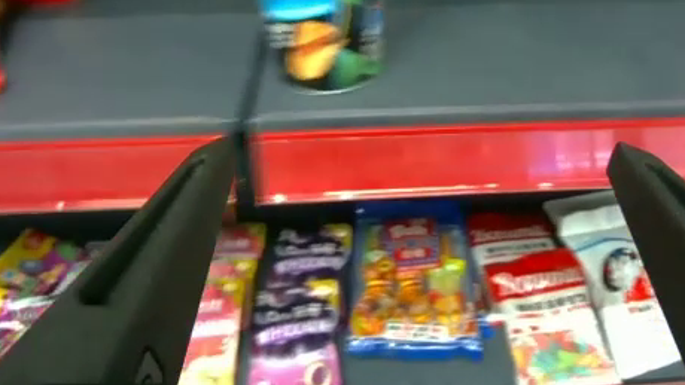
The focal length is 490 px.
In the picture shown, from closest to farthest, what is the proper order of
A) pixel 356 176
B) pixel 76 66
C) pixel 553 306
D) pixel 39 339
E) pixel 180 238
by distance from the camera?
pixel 39 339 < pixel 180 238 < pixel 356 176 < pixel 76 66 < pixel 553 306

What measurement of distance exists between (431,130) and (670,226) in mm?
175

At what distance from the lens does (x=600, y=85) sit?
283 mm

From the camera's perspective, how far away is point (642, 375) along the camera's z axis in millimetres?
569

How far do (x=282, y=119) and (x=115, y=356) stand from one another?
0.212 metres

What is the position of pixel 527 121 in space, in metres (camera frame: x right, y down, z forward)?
(0.105, -0.040, 0.267)

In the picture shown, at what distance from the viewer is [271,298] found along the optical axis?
66.4 cm

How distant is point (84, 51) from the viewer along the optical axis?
1.173 ft

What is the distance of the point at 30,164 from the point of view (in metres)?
0.293

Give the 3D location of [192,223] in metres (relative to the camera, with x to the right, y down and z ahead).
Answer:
(-0.030, 0.006, 0.103)

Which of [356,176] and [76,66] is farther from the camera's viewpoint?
[76,66]

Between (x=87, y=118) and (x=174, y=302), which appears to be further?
(x=87, y=118)

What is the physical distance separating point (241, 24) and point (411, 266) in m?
0.401

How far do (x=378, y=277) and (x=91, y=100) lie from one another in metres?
0.426

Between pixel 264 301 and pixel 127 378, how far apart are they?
1.980 ft

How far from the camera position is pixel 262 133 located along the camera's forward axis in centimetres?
27.2

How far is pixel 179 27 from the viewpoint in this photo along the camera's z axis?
1.223 ft

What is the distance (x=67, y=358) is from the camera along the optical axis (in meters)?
0.072

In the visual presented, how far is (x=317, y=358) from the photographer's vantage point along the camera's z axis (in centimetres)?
59.7

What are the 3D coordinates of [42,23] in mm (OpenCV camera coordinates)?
(-231, -132, 396)

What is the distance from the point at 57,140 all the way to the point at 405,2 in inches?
10.20

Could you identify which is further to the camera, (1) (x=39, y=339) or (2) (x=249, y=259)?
(2) (x=249, y=259)

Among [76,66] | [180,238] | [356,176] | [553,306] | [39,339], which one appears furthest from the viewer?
[553,306]
